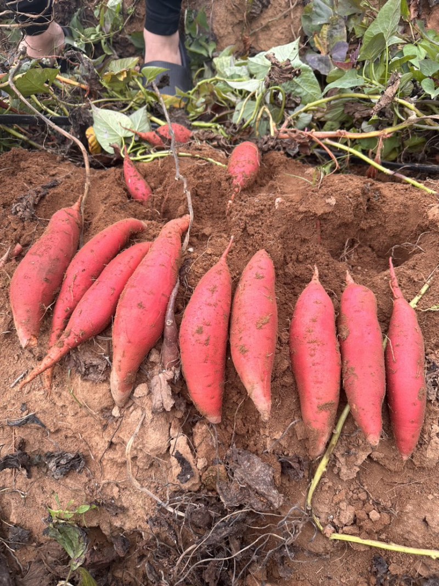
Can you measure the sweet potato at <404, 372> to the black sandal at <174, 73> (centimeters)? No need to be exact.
Best guess: 64 centimeters.

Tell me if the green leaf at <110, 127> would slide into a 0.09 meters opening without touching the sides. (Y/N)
Y.

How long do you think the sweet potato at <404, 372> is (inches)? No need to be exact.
Somewhere around 8 inches.

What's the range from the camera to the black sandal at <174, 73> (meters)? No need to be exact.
0.81 meters from the camera.

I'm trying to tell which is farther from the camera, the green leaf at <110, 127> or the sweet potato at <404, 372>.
The green leaf is the farther one.

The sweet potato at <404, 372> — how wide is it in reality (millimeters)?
Probably around 36 millimeters.

